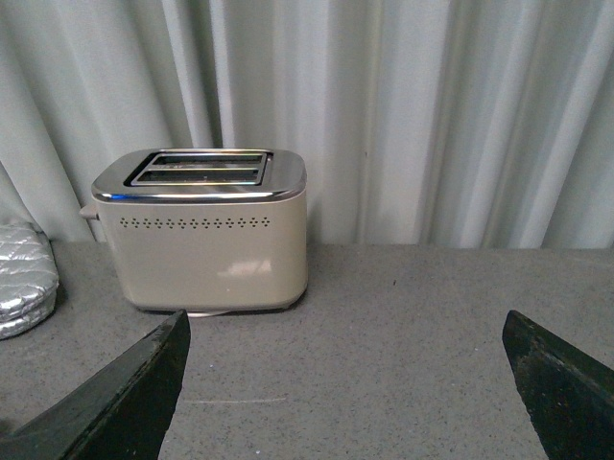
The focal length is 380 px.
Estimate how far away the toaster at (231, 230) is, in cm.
45.0
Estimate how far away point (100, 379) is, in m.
0.072
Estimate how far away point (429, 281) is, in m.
0.577
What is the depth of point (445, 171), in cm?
63.3
